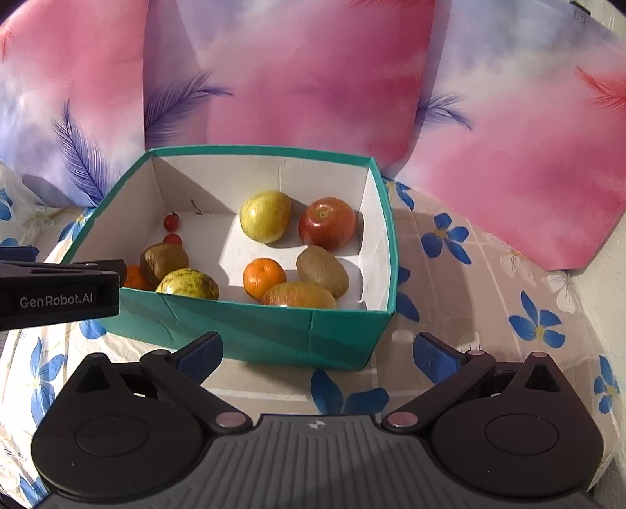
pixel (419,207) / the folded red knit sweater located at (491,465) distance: folded red knit sweater not found
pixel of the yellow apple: (265,216)
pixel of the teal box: (250,333)
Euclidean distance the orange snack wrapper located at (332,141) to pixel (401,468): orange snack wrapper not visible
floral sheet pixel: (489,282)
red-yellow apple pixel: (299,296)
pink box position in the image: not in view
